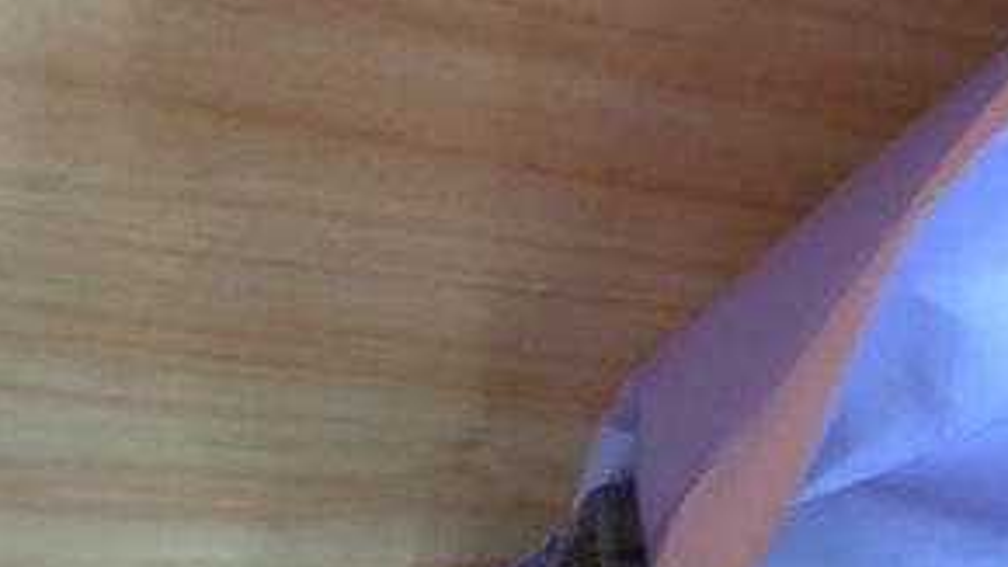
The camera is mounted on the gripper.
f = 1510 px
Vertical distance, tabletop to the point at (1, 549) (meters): 0.000
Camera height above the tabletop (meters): 0.128
